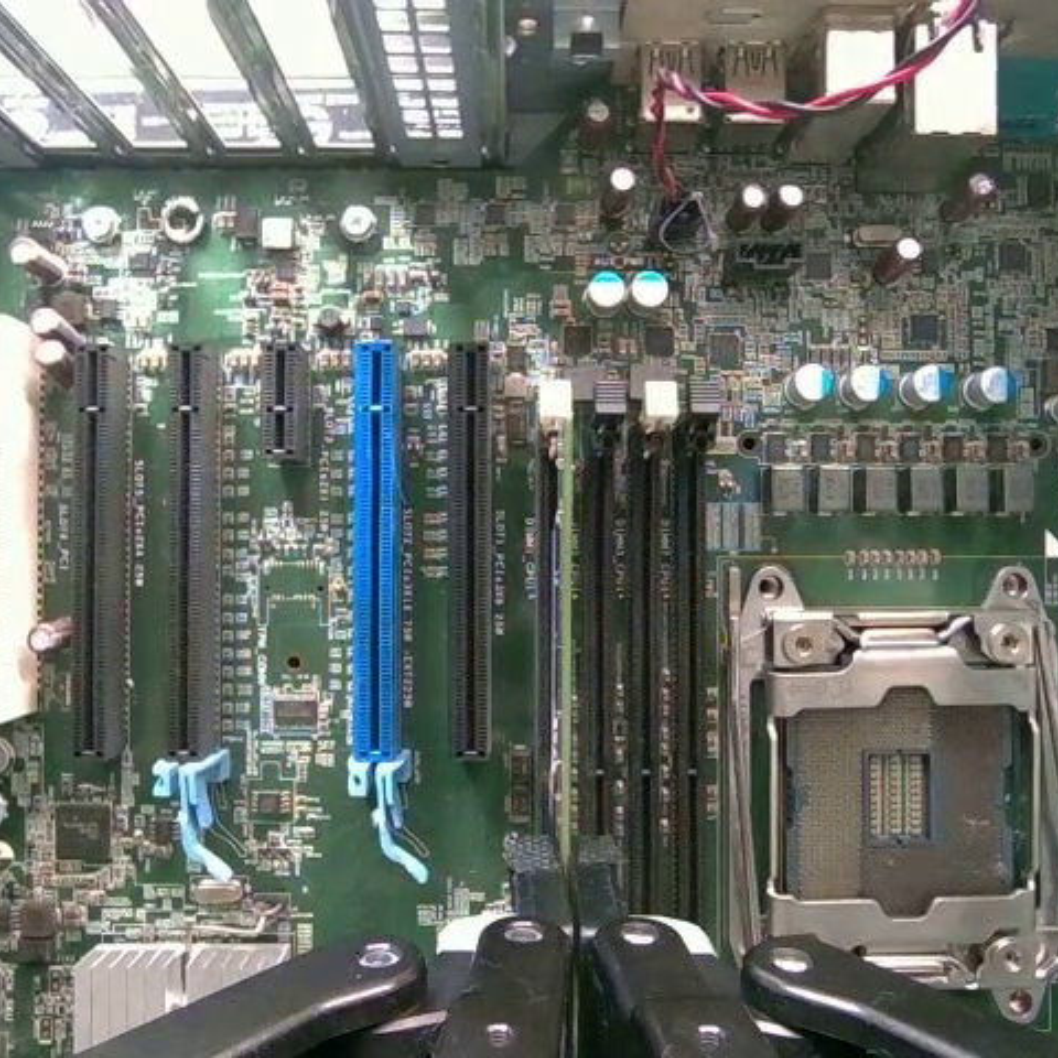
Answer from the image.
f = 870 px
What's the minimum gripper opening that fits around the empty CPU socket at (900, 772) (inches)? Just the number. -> 1.9
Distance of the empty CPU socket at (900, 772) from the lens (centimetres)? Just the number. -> 19.5
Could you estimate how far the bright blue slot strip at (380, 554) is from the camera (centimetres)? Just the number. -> 19.0
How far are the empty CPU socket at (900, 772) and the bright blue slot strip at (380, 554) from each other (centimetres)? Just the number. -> 12.7
